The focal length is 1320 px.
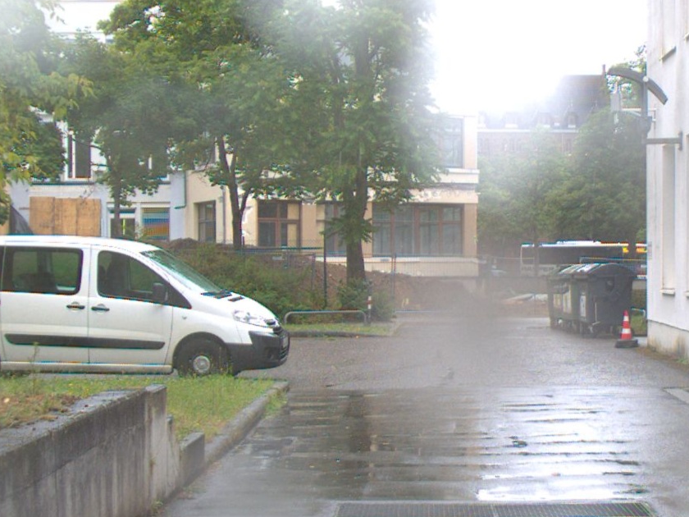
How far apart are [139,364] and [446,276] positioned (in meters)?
49.2

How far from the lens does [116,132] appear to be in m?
36.3

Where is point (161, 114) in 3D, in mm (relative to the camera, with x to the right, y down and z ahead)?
(-4638, -3478, 34158)

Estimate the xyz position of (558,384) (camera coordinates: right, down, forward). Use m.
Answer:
(2.76, 1.55, 16.94)

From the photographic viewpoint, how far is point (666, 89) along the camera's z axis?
21328 millimetres

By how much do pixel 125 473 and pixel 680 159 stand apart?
14.2 metres

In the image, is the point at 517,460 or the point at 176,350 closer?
the point at 517,460

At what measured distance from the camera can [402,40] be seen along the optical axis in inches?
1250

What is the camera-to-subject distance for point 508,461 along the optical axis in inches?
433

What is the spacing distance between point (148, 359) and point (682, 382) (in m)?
6.86

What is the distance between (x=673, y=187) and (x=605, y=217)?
5547 cm

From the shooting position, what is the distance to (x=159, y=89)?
34.5m

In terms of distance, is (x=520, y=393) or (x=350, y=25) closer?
(x=520, y=393)

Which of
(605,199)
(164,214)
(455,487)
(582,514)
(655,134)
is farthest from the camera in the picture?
(605,199)

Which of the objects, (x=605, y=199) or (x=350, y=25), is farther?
(x=605, y=199)

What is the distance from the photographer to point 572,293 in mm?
28196

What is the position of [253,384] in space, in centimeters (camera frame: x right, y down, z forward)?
(-107, 142, 1579)

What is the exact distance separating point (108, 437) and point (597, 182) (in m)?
69.0

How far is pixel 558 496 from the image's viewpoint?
918 cm

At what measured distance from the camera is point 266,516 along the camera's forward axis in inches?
335

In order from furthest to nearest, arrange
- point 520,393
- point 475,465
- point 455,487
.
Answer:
point 520,393, point 475,465, point 455,487

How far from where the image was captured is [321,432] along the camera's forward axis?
1298 cm

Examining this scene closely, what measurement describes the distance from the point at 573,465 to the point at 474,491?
1.38 m
